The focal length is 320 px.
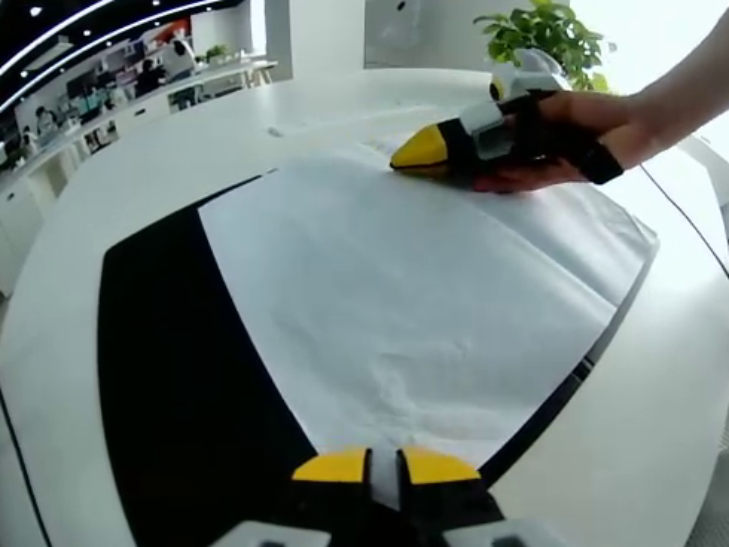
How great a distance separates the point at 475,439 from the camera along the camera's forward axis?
116 millimetres

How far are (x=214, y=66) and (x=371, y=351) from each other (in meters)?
4.772

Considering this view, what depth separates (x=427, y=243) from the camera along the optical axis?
0.676 ft

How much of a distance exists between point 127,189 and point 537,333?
0.497 metres

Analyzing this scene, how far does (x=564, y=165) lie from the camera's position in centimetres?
21.3

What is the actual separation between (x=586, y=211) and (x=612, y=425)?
20.6cm

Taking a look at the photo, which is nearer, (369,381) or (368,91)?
(369,381)

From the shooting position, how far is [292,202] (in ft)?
0.832

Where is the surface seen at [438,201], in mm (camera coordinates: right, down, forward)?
(57, -58, 240)

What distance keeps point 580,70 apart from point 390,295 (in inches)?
31.16

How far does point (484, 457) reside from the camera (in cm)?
11.0

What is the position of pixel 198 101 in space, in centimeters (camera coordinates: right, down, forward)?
(-222.0, -233.7, 330.8)

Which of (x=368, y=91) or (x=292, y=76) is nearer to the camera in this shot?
(x=368, y=91)

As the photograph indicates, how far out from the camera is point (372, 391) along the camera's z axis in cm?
13.5

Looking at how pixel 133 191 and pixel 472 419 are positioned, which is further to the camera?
pixel 133 191

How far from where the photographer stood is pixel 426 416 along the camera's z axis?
12.5 cm

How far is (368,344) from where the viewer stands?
0.154 metres

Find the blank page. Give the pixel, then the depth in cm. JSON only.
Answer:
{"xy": [393, 275], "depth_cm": 18.6}
